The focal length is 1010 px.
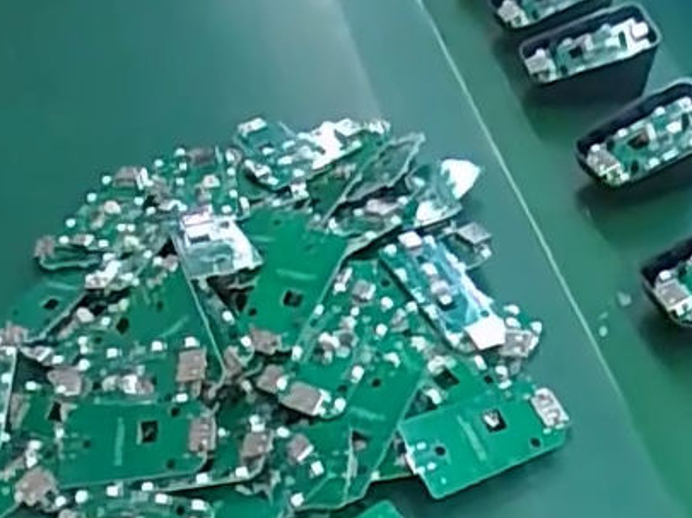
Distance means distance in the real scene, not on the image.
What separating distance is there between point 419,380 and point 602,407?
0.08 m

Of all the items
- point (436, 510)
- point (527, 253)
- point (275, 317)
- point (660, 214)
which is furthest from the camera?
point (660, 214)

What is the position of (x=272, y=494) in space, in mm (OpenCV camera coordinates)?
(-27, 86, 362)

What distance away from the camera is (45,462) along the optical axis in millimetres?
387

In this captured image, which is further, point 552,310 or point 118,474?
point 552,310

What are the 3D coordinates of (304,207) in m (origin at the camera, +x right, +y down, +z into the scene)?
(-0.019, -0.024, 0.464)

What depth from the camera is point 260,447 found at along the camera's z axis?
1.207ft

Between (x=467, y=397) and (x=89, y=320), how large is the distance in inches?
6.63

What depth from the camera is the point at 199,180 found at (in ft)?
1.63

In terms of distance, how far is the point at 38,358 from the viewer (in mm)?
427

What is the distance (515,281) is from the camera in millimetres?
444

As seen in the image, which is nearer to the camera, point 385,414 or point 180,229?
point 385,414

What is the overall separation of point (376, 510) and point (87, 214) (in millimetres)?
218

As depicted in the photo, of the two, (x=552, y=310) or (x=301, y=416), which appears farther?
(x=552, y=310)

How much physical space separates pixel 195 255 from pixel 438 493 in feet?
0.49

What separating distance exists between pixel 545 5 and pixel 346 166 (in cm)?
19.2

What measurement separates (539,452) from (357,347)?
79 mm

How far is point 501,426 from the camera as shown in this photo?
38.2 centimetres

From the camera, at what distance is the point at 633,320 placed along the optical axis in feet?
1.48

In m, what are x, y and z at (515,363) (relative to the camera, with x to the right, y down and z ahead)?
(0.068, 0.042, 0.408)

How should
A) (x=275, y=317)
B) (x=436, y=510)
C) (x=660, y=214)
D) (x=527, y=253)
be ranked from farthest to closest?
(x=660, y=214) → (x=527, y=253) → (x=275, y=317) → (x=436, y=510)

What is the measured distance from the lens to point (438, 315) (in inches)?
16.28

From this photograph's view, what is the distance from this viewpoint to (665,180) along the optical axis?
1.663ft
